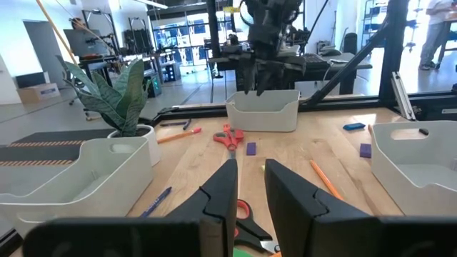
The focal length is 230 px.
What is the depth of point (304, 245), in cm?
6.4
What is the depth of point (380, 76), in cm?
67.4
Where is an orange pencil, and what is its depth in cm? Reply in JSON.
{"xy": [315, 166], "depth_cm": 42.5}
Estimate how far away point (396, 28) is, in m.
0.617
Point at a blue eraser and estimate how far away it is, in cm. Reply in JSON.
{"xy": [351, 127], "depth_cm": 57.2}
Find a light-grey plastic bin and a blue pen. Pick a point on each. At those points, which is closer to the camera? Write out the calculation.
Light-grey plastic bin: pixel (265, 113), depth ~ 56.5 cm
Blue pen: pixel (153, 206), depth ~ 36.6 cm
Depths: 36.6 < 56.5
Closer: blue pen
